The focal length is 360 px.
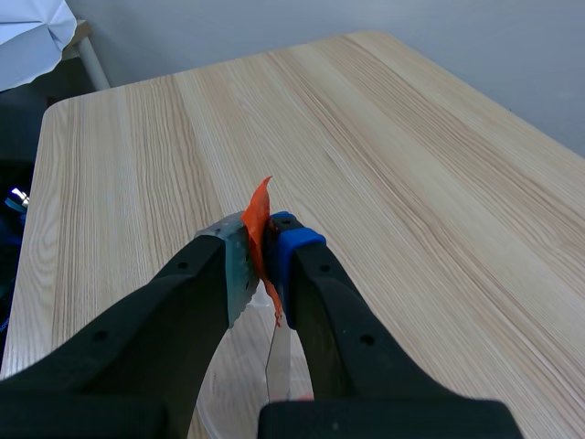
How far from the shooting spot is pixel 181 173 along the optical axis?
42.5 cm

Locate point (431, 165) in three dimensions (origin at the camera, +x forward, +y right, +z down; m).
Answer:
(0.411, 0.154, -0.060)

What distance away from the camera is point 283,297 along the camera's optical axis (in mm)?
107

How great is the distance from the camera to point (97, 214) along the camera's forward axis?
0.385 meters

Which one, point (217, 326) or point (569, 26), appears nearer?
point (217, 326)

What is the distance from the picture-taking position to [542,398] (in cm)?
24.2

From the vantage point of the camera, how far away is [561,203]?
0.361 meters

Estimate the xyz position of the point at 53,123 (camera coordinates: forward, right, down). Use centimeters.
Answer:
(50.8, -35.2, -13.6)

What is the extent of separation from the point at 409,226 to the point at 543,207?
0.140 m

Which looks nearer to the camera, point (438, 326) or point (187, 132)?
point (438, 326)

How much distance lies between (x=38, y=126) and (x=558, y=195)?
3.611ft

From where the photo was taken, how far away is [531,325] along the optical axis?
0.277 m

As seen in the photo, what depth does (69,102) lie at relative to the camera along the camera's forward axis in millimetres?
543

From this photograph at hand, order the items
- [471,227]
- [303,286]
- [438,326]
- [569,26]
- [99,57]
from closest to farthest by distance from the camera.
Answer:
[303,286] < [438,326] < [471,227] < [569,26] < [99,57]

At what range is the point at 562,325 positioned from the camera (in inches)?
10.83

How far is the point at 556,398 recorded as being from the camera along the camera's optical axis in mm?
242

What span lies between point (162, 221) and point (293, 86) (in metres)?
0.302

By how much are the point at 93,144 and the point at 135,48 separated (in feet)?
1.458

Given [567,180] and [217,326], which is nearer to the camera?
[217,326]

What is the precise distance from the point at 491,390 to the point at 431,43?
0.626 m

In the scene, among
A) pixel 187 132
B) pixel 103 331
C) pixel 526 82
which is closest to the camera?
pixel 103 331

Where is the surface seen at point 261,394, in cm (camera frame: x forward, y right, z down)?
(25.1, -2.6, 12.5)

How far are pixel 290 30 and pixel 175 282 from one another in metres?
0.736
